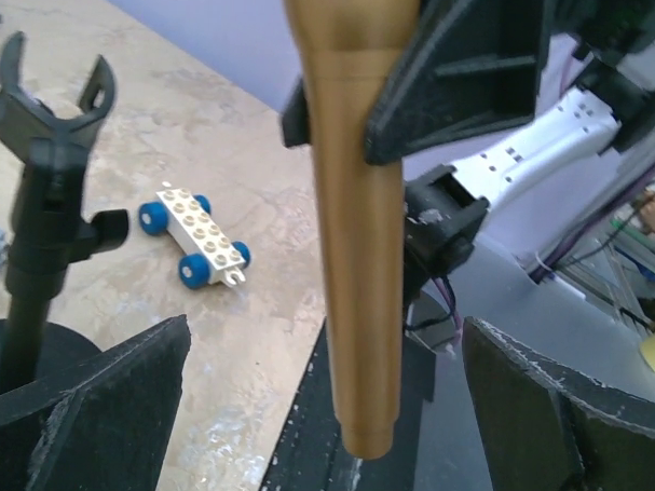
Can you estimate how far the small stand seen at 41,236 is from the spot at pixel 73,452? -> Around 4.6 in
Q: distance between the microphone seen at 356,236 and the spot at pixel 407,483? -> Around 10.7 in
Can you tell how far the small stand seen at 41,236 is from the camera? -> Around 7.0 in
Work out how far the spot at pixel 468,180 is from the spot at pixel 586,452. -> Around 14.9 in
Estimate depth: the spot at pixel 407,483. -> Around 13.9 in
